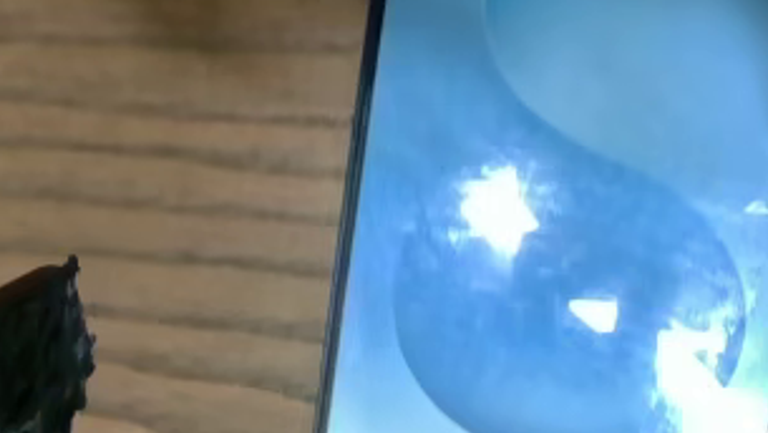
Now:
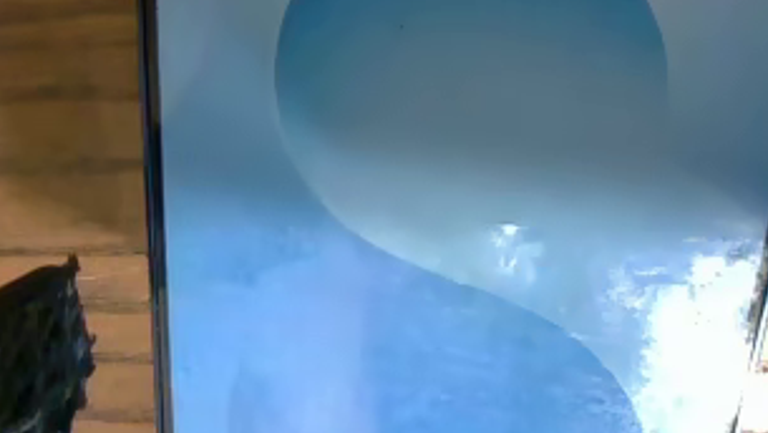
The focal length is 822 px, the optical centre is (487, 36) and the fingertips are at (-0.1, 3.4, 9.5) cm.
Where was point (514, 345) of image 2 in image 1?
[651, 219]
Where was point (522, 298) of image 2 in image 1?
[662, 180]
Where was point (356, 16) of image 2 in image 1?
out of view
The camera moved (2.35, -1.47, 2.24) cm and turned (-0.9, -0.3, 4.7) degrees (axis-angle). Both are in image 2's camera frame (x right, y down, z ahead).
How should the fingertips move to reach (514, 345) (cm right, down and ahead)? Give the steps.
Same point in image 1: (651, 219)
Lens distortion: small
Without the rotation = (651, 219) rotated by (0.9, 0.3, -4.7) degrees = (669, 192)
Parallax in x = 669 - 514 = 155 px
Pixels from centre = 669 - 487 = 182 px
Depth = (focal length × move right - pixels from centre × move ahead) / parallax = (822 × 2.35 - 182 × 2.24) / 155 = (1931.7 - 407.68) / 155 = 1524.02 / 155 = 9.8 cm
Right of the camera = (x - centre x) × depth / focal length = (514 - 487) × 9.8 / 822 = 0.3 cm
Down from the camera = (y - centre y) × depth / focal length = (345 - 36) × 9.8 / 822 = 3.7 cm
From the fingertips = (right, down, depth) - fingertips = (0.3, 3.7, 9.8) - (-0.1, 3.4, 9.5) = (0.4, 0.3, 0.3) cm
Between the fingers? yes
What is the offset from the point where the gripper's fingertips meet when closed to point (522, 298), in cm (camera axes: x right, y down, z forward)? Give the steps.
Same point in image 1: (662, 180)
Lens distortion: small
Without the rotation = (662, 180) rotated by (0.9, 0.3, -4.7) degrees = (677, 152)
Parallax in x = 677 - 522 = 155 px
Pixels from centre = 677 - 487 = 190 px
Depth = (focal length × move right - pixels from centre × move ahead) / parallax = (822 × 2.35 - 190 × 2.24) / 155 = (1931.7 - 425.6) / 155 = 1506.1 / 155 = 9.7 cm
Right of the camera = (x - centre x) × depth / focal length = (522 - 487) × 9.7 / 822 = 0.4 cm
Down from the camera = (y - centre y) × depth / focal length = (298 - 36) × 9.7 / 822 = 3.1 cm
From the fingertips = (right, down, depth) - fingertips = (0.4, 3.1, 9.7) - (-0.1, 3.4, 9.5) = (0.5, -0.3, 0.2) cm
Between the fingers? yes
